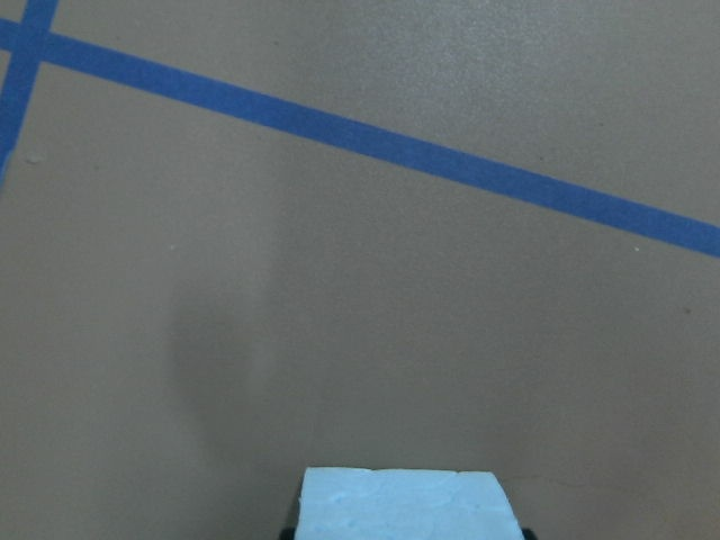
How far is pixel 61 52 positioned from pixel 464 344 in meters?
0.166

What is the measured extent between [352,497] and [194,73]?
145mm

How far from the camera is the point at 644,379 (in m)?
0.176

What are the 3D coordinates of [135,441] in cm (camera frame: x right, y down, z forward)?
(-7.5, 5.8, 17.4)

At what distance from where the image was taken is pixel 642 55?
174 millimetres

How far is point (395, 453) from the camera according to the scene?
0.175 meters

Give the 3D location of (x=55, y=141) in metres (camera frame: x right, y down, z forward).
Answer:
(-0.101, -0.042, 0.172)

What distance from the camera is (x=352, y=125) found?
17.4cm

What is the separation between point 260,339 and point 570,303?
0.345 ft

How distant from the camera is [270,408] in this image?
6.87 inches

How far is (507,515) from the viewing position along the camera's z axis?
0.501ft

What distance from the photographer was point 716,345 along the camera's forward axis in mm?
176

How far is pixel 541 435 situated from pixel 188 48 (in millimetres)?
176

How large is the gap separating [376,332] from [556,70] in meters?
0.107

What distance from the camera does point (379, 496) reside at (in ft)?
0.521

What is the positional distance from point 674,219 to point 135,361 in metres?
0.188

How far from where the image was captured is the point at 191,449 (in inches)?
6.87

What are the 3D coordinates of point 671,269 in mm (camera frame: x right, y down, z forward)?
(105, 0, 175)
